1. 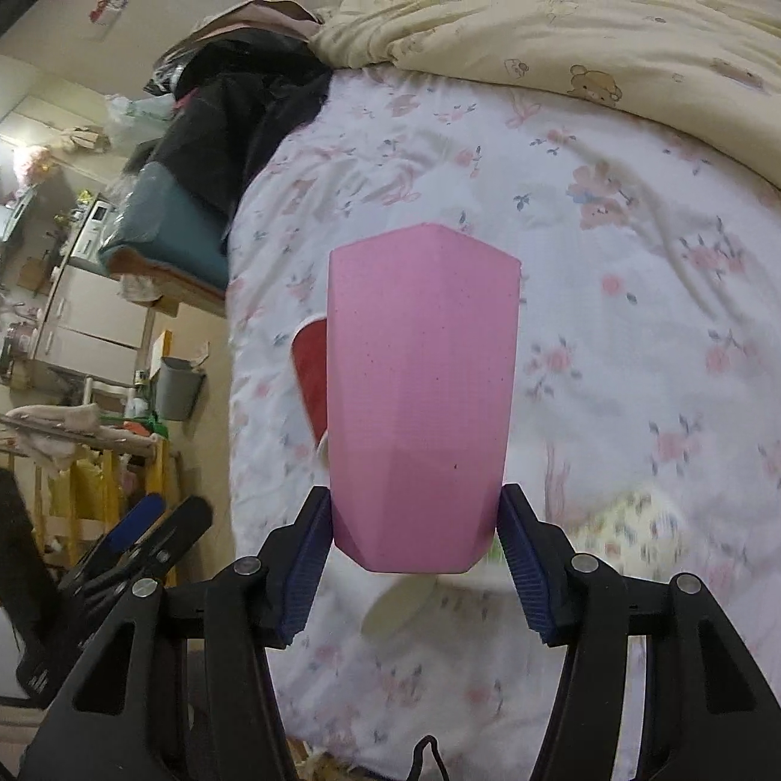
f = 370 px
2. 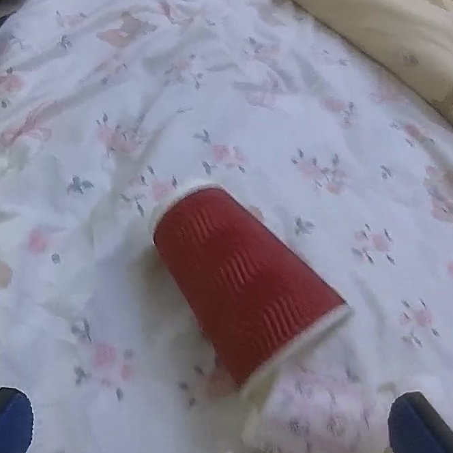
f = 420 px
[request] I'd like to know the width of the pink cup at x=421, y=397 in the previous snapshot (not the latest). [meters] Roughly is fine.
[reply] About 0.05 m, judging by the image.
